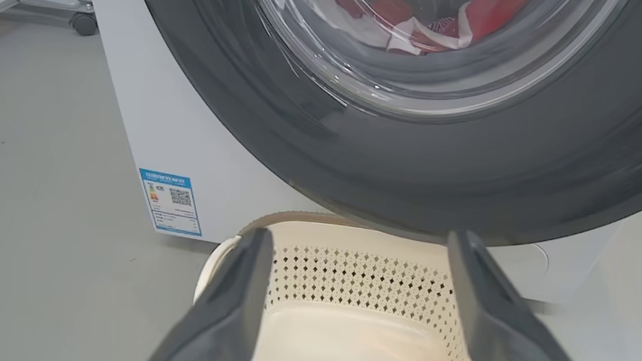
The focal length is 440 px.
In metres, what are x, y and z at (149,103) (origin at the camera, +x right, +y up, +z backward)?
(-0.185, 0.083, -0.503)

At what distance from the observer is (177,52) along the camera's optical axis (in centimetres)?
41.2

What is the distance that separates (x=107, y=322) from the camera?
55.0cm

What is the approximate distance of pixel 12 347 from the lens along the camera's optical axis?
0.519 metres

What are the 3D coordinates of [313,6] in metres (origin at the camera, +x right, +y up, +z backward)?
(-0.006, 0.161, -0.418)

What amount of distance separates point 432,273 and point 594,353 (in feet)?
0.857

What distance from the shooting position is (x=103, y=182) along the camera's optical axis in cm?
75.4

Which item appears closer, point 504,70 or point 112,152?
point 504,70

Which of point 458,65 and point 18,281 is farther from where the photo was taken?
point 18,281

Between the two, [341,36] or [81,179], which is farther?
[81,179]

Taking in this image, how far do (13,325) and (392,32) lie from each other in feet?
1.791

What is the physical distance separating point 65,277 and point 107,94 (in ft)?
1.607

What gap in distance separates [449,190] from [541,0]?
19.1cm

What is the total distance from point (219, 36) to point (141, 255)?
0.370 metres

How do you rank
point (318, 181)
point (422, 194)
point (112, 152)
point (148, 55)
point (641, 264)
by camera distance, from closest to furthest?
point (422, 194), point (318, 181), point (148, 55), point (641, 264), point (112, 152)

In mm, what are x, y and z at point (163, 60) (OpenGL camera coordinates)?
(-156, 120, -465)

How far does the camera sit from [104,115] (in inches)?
35.98

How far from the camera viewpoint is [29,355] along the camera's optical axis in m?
0.513

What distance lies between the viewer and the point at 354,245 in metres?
0.518

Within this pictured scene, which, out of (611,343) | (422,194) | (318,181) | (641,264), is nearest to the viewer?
(422,194)

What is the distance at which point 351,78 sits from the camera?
1.289ft

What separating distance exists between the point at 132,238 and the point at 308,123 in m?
0.404

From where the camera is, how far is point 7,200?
0.707 meters
